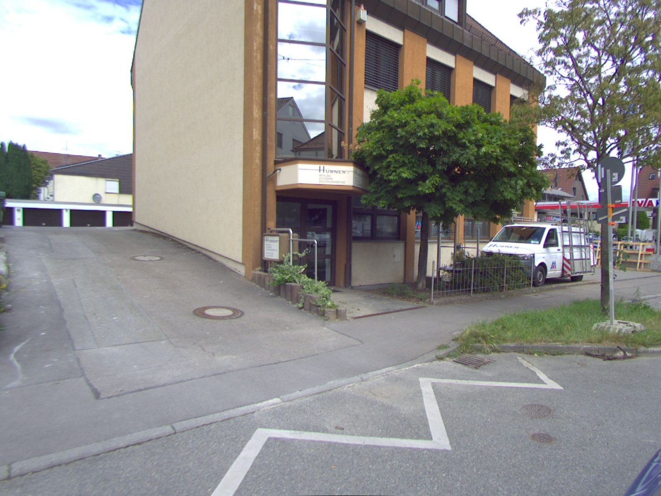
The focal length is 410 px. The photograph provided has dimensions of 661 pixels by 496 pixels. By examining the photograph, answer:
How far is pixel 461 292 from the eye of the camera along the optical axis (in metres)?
9.81

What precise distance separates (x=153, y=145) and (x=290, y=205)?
21.2ft

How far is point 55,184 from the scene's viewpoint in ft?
120

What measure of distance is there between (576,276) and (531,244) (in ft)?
10.6

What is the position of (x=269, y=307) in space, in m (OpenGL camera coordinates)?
(-1.06, -1.00, -7.20)

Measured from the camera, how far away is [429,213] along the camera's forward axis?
8.21 metres

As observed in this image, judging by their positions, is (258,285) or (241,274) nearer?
(258,285)

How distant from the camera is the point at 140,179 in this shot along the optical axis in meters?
16.5

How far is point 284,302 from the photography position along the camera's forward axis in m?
7.68

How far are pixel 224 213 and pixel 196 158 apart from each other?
2.45 m

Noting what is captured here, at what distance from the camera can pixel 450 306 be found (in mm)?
8266

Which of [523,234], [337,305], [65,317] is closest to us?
[65,317]

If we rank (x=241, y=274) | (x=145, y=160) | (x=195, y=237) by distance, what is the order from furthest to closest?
(x=145, y=160) → (x=195, y=237) → (x=241, y=274)

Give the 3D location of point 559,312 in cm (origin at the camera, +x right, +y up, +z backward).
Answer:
(378, -102, -661)

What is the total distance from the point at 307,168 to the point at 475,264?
4.38 meters

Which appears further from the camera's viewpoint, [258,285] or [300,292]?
[258,285]

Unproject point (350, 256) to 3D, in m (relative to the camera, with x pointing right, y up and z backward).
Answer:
(0.51, -0.21, -10.52)

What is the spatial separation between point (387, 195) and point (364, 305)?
2.23 meters

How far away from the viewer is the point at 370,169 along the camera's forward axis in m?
8.57

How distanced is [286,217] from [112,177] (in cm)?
3280

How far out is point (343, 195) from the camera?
34.3ft

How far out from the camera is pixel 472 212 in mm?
8310

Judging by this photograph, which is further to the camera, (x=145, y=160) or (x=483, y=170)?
(x=145, y=160)
